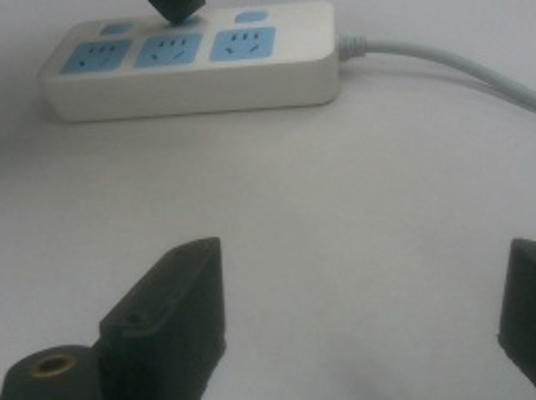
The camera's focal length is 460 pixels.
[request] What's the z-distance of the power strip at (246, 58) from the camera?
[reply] Looks like 24 centimetres.
